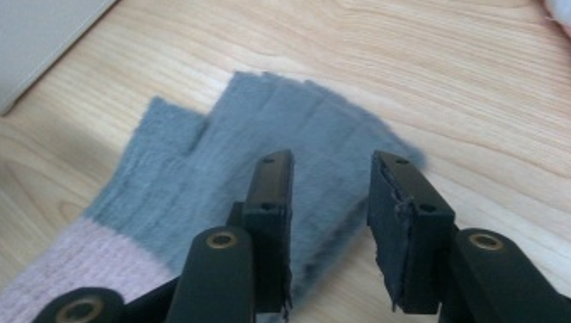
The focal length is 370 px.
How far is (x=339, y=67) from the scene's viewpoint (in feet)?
0.657

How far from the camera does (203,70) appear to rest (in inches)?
8.52

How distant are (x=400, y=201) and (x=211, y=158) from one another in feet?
0.367

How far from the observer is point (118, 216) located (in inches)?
6.42

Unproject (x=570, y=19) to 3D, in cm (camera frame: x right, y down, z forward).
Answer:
(13.4, -6.7, 17.0)

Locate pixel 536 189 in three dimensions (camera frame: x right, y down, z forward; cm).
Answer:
(10.7, 1.2, 15.3)

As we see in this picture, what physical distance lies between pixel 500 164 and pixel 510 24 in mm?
84

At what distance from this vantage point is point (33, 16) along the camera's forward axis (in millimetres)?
217

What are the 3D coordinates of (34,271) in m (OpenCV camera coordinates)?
(-0.104, 0.045, 0.154)

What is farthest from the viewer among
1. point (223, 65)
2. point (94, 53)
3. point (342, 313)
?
point (94, 53)

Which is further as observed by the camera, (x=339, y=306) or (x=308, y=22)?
(x=308, y=22)

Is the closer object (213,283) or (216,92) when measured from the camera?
(213,283)

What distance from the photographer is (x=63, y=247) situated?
16.0 cm

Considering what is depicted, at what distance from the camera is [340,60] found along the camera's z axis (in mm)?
202

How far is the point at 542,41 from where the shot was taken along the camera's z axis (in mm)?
185

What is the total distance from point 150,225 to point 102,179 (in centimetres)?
5.4

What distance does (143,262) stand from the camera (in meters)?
0.152

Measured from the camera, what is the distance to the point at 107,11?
10.02 inches

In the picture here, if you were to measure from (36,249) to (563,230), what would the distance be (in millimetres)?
238

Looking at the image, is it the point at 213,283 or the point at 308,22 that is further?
the point at 308,22

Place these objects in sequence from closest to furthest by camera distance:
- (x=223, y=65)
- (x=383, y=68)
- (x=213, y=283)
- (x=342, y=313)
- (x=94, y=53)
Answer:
(x=213, y=283) < (x=342, y=313) < (x=383, y=68) < (x=223, y=65) < (x=94, y=53)

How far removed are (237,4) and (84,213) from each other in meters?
0.153

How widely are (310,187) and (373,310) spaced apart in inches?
2.16
